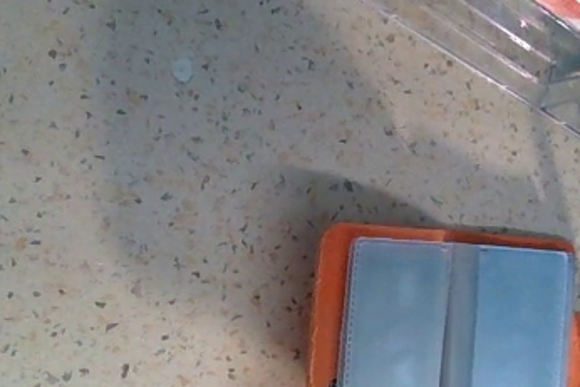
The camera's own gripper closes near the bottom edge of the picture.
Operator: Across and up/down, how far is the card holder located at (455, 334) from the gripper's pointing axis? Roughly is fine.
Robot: Right: 7 centimetres, then down: 10 centimetres.
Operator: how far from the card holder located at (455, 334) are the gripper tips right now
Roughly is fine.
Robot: Around 16 centimetres.
